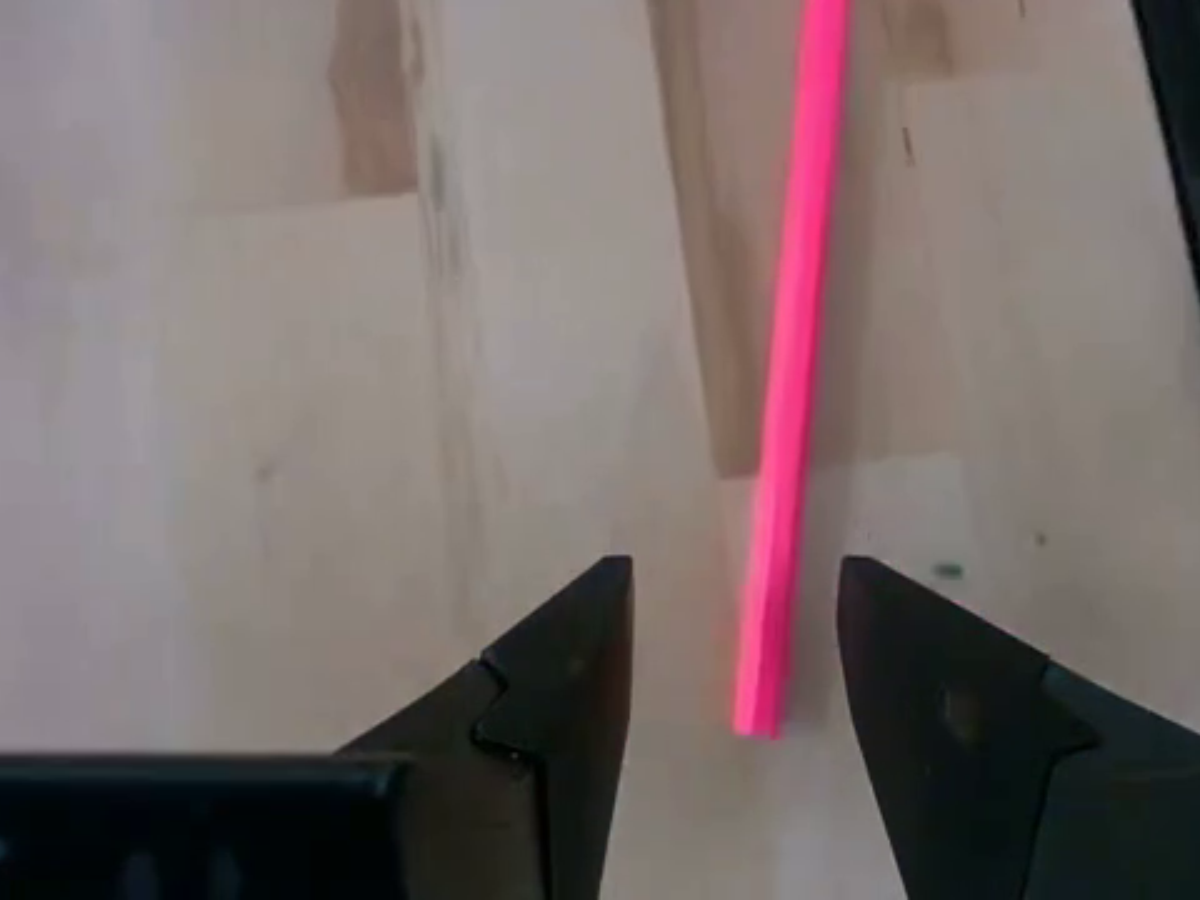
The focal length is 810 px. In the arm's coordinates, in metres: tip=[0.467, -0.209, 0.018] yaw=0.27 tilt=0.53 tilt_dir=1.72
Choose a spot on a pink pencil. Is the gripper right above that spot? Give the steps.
Pink pencil: at (823, 48)
Going straight down, the gripper lands at: (725, 599)
Error right in the image ≈ 0.019 m
Error up in the image ≈ 0.100 m
Image right, in the arm's axes = (cos(yaw), sin(yaw)) = (cos(0.27), sin(0.27)) = (0.964, 0.267)
Image up, in the arm's axes = (-sin(yaw), cos(yaw)) = (-0.267, 0.964)
Move = error right · image right + error up · image up = 0.019 · (0.964, 0.267) + 0.100 · (-0.267, 0.964) = (-0.008, 0.101) m
Target = tip + move = (0.467, -0.209) + (-0.008, 0.101) = (0.459, -0.108) m
Distance to move = √((-0.008)² + 0.101²) = 0.101 m
Lined up (within 0.02 m)? 0.101 ≥ 0.02, so no
